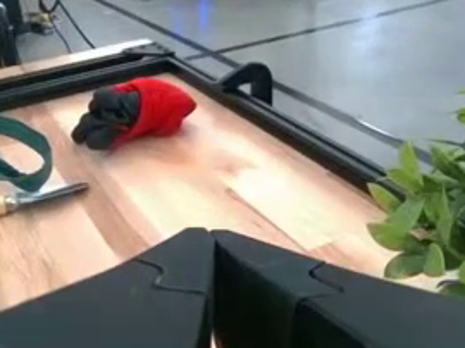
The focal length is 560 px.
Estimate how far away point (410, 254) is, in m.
0.28
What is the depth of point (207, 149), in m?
0.59
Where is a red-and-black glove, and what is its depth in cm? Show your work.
Pixel: (140, 109)
Endpoints: (78, 124), (191, 98)
Span in pixels = sqrt((191 - 78)^2 + (124 - 98)^2) = 116 px
True span ≈ 12.8 cm
Depth = focal length * true span / span in pixels = 560 * 12.8 / 116 = 61.8 cm
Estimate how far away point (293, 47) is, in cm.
345.9
